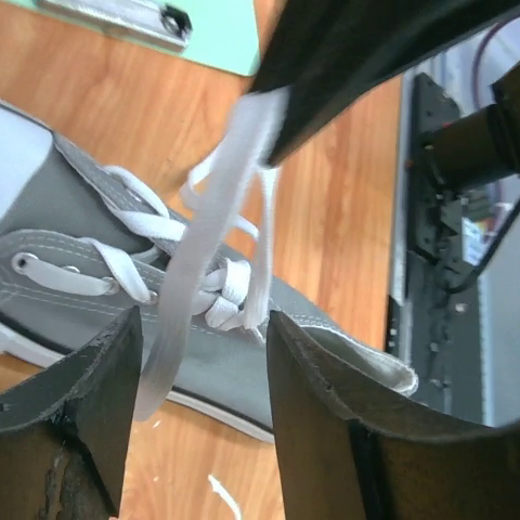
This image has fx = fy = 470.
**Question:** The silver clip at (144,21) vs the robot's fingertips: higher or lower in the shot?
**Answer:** higher

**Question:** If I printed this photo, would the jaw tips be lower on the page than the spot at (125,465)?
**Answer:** no

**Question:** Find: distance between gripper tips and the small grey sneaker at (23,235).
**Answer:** approximately 74 mm

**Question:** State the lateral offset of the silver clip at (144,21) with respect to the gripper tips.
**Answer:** left by 38 mm

